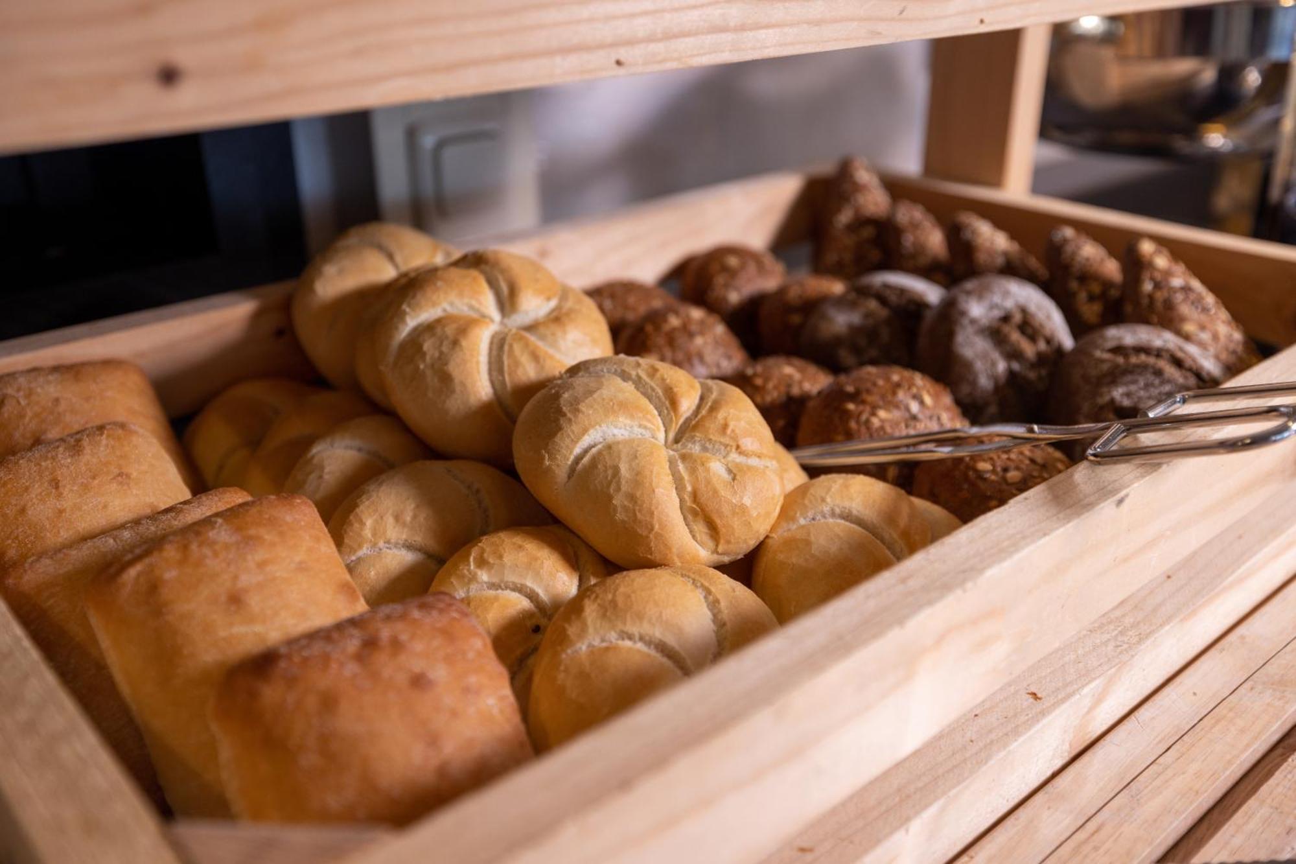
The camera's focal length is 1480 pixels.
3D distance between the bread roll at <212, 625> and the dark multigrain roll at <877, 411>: 31.4 cm
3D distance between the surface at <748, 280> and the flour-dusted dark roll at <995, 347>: 16.7 cm
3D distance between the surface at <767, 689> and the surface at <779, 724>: 1.2 cm
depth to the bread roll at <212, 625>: 50.3 cm
